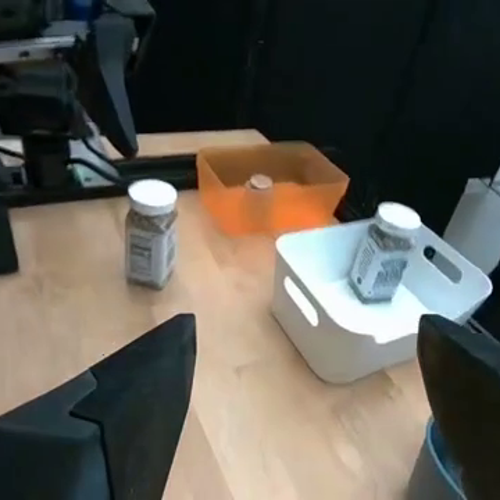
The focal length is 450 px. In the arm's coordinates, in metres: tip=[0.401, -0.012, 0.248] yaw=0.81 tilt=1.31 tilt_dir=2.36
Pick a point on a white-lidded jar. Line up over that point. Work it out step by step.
White-lidded jar: pixel (149, 232)
Spot straight below the gripper: below the picture
Offset right in the picture ~ -0.103 m
Offset up in the picture ~ 0.278 m
Picture right, in the arm's axes = (cos(yaw), sin(yaw)) = (cos(0.81), sin(0.81)) = (0.689, 0.724)
Picture up, in the arm's axes = (-sin(yaw), cos(yaw)) = (-0.724, 0.689)
Move = offset right * picture right + offset up * picture up = -0.103 * (0.689, 0.724) + 0.278 * (-0.724, 0.689) = (-0.272, 0.117) m
Target = tip + move = (0.401, -0.012) + (-0.272, 0.117) = (0.129, 0.105) m
Distance to move = sqrt((-0.272)**2 + 0.117**2) = 0.296 m
Already lined up (within 0.02 m)? 0.296 >= 0.02, so no
